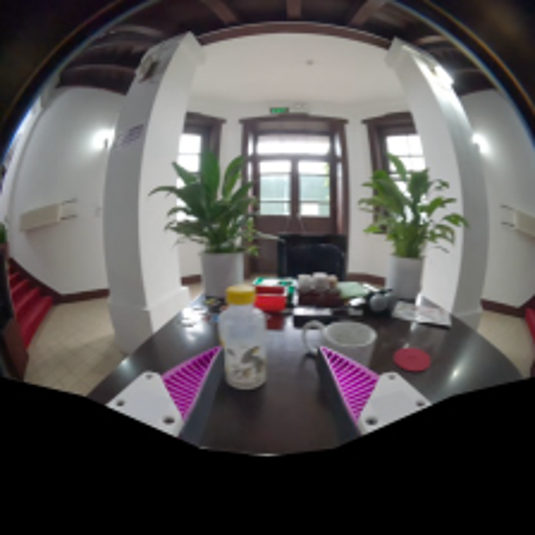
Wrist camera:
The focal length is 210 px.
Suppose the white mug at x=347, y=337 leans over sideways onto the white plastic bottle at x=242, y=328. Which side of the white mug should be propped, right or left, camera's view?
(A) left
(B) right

A

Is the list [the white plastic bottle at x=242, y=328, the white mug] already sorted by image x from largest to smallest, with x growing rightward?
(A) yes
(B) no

B

